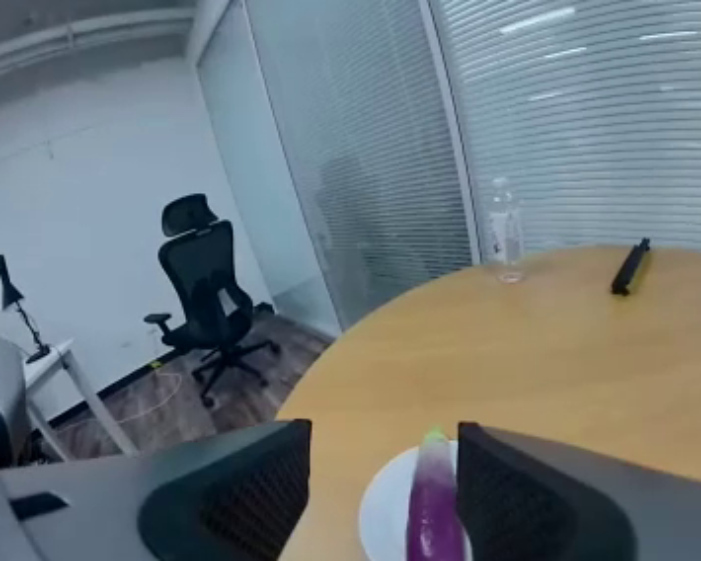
- real distance the point at column 253, row 226 to the point at column 399, row 151: 1752 mm
- lens-to-point at column 411, row 265 distance: 1276 mm
- which farther the point at column 123, row 170 or the eggplant located at column 433, row 520: the point at column 123, row 170
